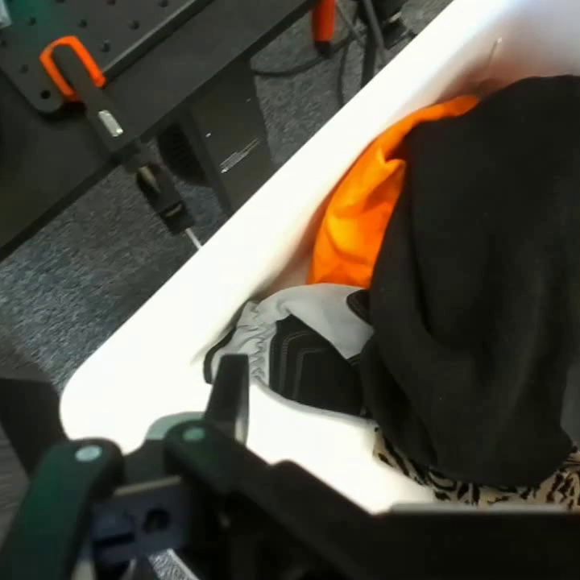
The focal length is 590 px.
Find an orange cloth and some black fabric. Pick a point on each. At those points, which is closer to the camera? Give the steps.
Orange cloth: at (365, 194), depth ≈ 39.2 cm
Black fabric: at (473, 349), depth ≈ 35.0 cm
Compare the depths: 35.0 < 39.2
Closer: black fabric
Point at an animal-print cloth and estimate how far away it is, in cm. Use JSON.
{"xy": [573, 488], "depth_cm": 39.6}
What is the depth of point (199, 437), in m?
0.113
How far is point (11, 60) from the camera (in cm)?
40.1
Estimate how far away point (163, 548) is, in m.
0.115
